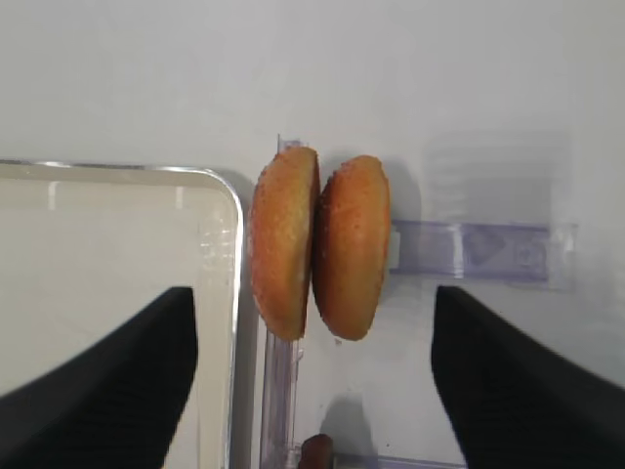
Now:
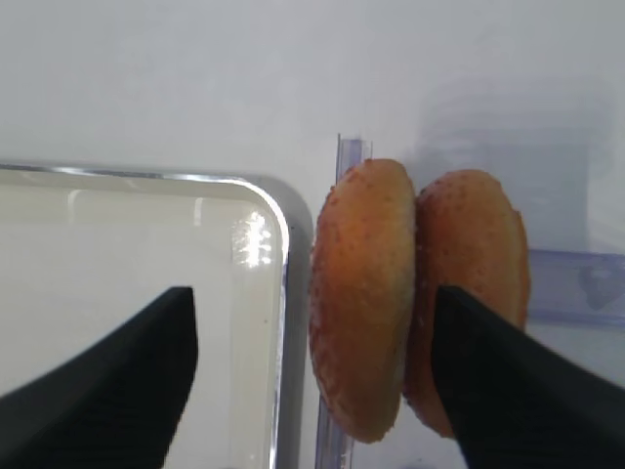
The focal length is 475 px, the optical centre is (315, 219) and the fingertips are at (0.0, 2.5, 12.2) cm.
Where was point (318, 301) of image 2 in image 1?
[252, 238]
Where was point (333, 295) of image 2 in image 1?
[260, 230]
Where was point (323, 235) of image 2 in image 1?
[256, 194]
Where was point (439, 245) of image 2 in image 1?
[335, 202]
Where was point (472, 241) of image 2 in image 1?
[354, 197]
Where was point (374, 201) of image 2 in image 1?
[287, 169]
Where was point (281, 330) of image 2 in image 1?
[237, 286]
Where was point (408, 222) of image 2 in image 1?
[308, 181]
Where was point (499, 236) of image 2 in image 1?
[372, 193]
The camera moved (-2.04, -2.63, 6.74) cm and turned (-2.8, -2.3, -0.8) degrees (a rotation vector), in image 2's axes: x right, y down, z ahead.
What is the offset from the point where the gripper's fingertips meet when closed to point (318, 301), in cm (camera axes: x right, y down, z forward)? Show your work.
In image 1: (252, 238)
Lens distortion: small
Without the rotation = (252, 238) rotated by (2.8, 2.3, 0.8) degrees = (271, 214)
Disparity in y = 214 - 301 = -87 px
Pixels from centre = 214 - 219 = -5 px
Depth = (focal length * move down - pixels from centre * move ahead) / disparity = (475 * (-2.63) - (-5) * 6.74) / (-87) = (-1249.25 - (-33.7)) / (-87) = -1215.55 / (-87) = 14.0 cm
Right of the camera = (x - centre x) * depth / focal length = (318 - 315) * 14.0 / 475 = 0.1 cm
Down from the camera = (y - centre y) * depth / focal length = (301 - 219) * 14.0 / 475 = 2.4 cm
Offset = (right, down, depth) - fingertips = (0.1, 2.4, 14.0) - (0.0, 2.5, 12.2) = (0.1, -0.1, 1.8) cm
Would the fingertips close on that exact spot? no
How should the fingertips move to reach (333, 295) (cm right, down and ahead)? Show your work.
In image 1: (260, 230)
Lens distortion: small
Without the rotation = (260, 230) rotated by (2.8, 2.3, 0.8) degrees = (279, 206)
Disparity in y = 206 - 295 = -89 px
Pixels from centre = 206 - 219 = -13 px
Depth = (focal length * move down - pixels from centre * move ahead) / disparity = (475 * (-2.63) - (-13) * 6.74) / (-89) = (-1249.25 - (-87.62)) / (-89) = -1161.63 / (-89) = 13.1 cm
Right of the camera = (x - centre x) * depth / focal length = (333 - 315) * 13.1 / 475 = 0.5 cm
Down from the camera = (y - centre y) * depth / focal length = (295 - 219) * 13.1 / 475 = 2.1 cm
Offset = (right, down, depth) - fingertips = (0.5, 2.1, 13.1) - (0.0, 2.5, 12.2) = (0.5, -0.4, 0.9) cm
Would the fingertips close on that exact spot? maybe
